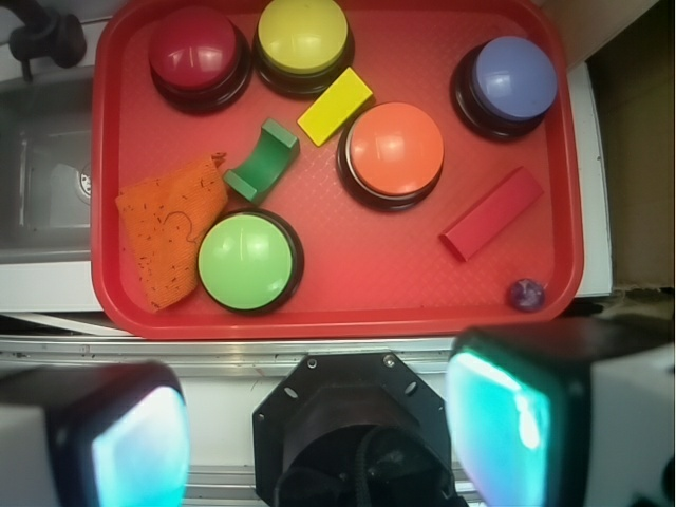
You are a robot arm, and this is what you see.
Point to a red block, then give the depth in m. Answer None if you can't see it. x=492, y=212, 0.282 m
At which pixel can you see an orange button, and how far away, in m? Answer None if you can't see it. x=395, y=149, 0.261 m
